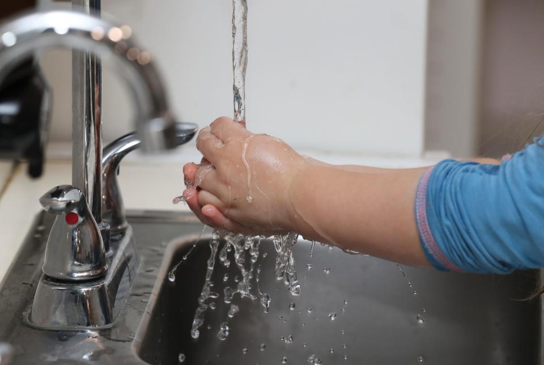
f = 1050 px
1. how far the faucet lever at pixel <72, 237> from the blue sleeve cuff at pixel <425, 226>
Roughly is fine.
25 centimetres
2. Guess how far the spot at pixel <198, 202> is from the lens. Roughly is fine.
80 centimetres
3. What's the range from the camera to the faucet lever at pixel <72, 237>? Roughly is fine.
74 centimetres
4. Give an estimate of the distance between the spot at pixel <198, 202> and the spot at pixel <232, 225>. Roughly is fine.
3 centimetres
